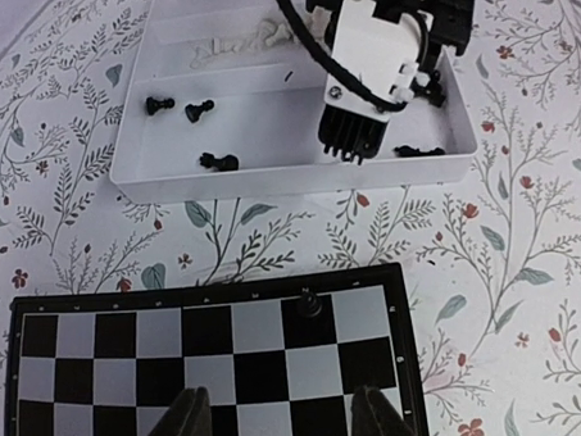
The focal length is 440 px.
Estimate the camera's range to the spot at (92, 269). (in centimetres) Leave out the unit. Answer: 30.8
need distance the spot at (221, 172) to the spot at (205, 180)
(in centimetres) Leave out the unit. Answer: 1.3
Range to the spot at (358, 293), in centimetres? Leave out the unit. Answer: 26.7
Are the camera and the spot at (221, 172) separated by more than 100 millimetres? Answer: yes
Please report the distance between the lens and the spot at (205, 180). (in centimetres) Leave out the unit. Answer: 30.1
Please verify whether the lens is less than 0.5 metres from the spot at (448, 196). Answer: yes
